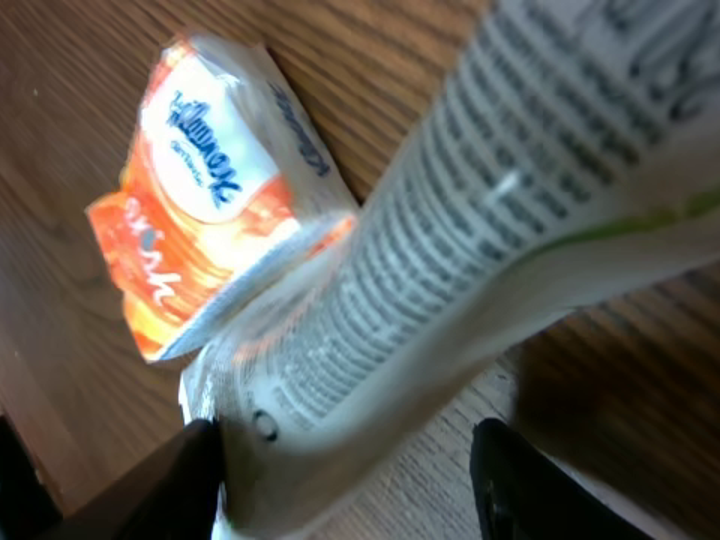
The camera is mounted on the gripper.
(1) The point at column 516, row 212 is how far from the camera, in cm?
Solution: 5.5 cm
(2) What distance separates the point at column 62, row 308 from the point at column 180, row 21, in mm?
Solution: 159 mm
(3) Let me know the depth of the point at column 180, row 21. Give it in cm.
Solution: 13.7 cm
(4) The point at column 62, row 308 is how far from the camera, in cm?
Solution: 23.0 cm
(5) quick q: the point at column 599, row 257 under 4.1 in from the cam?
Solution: yes
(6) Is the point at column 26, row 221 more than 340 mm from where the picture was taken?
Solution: no
